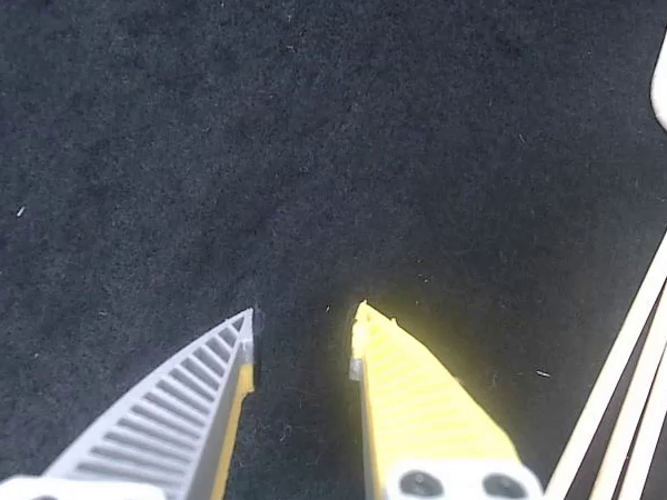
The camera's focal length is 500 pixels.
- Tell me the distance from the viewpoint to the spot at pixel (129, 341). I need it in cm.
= 15.1
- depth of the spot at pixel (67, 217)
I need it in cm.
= 15.2
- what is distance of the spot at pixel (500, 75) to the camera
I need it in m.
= 0.179
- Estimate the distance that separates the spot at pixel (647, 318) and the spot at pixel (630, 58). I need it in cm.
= 9.3
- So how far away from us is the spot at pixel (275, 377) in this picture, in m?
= 0.156
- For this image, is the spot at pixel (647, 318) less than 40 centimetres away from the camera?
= Yes
